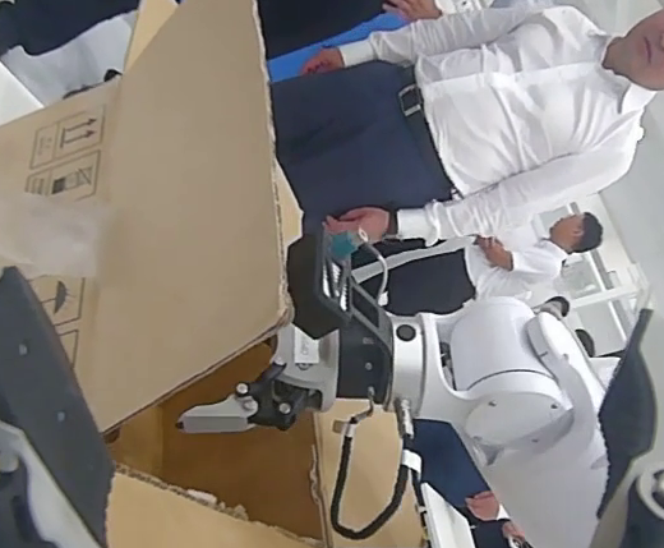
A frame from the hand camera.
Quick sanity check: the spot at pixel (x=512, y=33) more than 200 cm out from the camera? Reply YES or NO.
NO.
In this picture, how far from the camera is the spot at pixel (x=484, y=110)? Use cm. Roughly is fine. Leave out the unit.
134
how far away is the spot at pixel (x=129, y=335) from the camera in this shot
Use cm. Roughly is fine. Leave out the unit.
25
